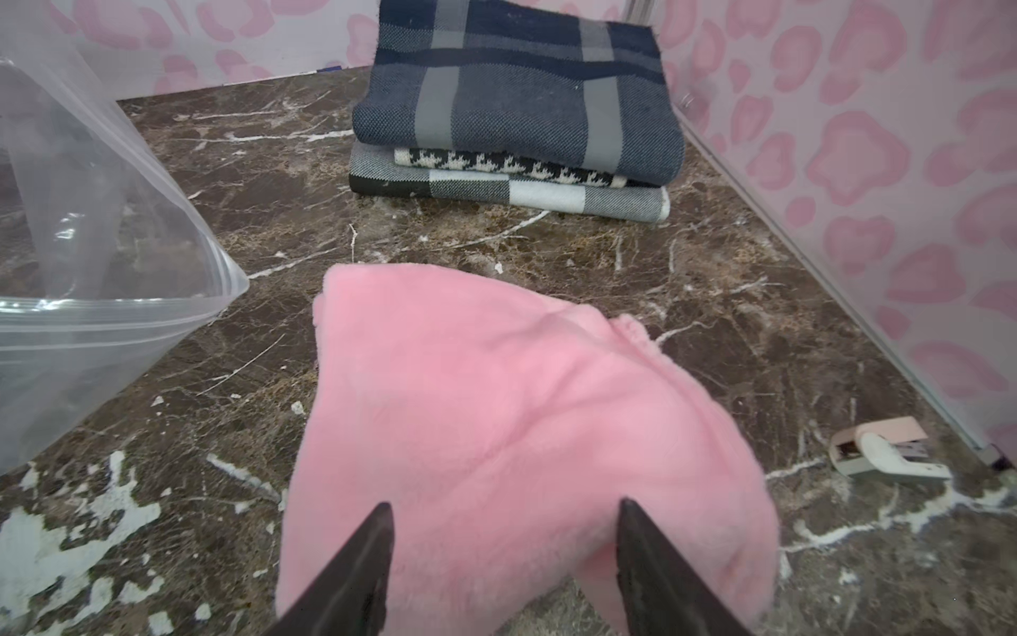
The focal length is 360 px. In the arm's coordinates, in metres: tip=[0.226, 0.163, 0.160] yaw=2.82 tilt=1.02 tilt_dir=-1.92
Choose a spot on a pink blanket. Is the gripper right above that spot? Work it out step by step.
Pink blanket: pixel (503, 409)
Spot straight below the gripper: (498, 541)
Offset right in the image ≈ 0.001 m
Offset up in the image ≈ 0.048 m
Image right, in the arm's axes = (cos(yaw), sin(yaw)) = (cos(2.82), sin(2.82)) = (-0.949, 0.316)
Image up, in the arm's axes = (-sin(yaw), cos(yaw)) = (-0.316, -0.949)
Move = offset right × image right + offset up × image up = 0.001 × (-0.949, 0.316) + 0.048 × (-0.316, -0.949) = (-0.016, -0.045) m
Goal = tip + move = (0.226, 0.163) + (-0.016, -0.045) = (0.210, 0.118) m
Distance to move = √((-0.016)² + (-0.045)²) = 0.048 m
Lined up (within 0.02 m)? 0.048 ≥ 0.02, so no
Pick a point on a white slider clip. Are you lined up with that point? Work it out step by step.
White slider clip: pixel (877, 449)
Spot straight below the gripper: (498, 541)
Offset right in the image ≈ 0.262 m
Offset up in the image ≈ 0.052 m
Image right, in the arm's axes = (cos(yaw), sin(yaw)) = (cos(2.82), sin(2.82)) = (-0.949, 0.316)
Image up, in the arm's axes = (-sin(yaw), cos(yaw)) = (-0.316, -0.949)
Move = offset right × image right + offset up × image up = 0.262 × (-0.949, 0.316) + 0.052 × (-0.316, -0.949) = (-0.265, 0.033) m
Goal = tip + move = (0.226, 0.163) + (-0.265, 0.033) = (-0.039, 0.196) m
Distance to move = √((-0.265)² + 0.033²) = 0.267 m
Lined up (within 0.02 m)? 0.267 ≥ 0.02, so no
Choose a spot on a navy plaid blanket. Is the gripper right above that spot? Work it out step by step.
Navy plaid blanket: pixel (492, 76)
Spot straight below the gripper: (498, 541)
Offset right in the image ≈ -0.011 m
Offset up in the image ≈ 0.346 m
Image right, in the arm's axes = (cos(yaw), sin(yaw)) = (cos(2.82), sin(2.82)) = (-0.949, 0.316)
Image up, in the arm's axes = (-sin(yaw), cos(yaw)) = (-0.316, -0.949)
Move = offset right × image right + offset up × image up = -0.011 × (-0.949, 0.316) + 0.346 × (-0.316, -0.949) = (-0.099, -0.332) m
Goal = tip + move = (0.226, 0.163) + (-0.099, -0.332) = (0.127, -0.169) m
Distance to move = √((-0.099)² + (-0.332)²) = 0.346 m
Lined up (within 0.02 m)? 0.346 ≥ 0.02, so no
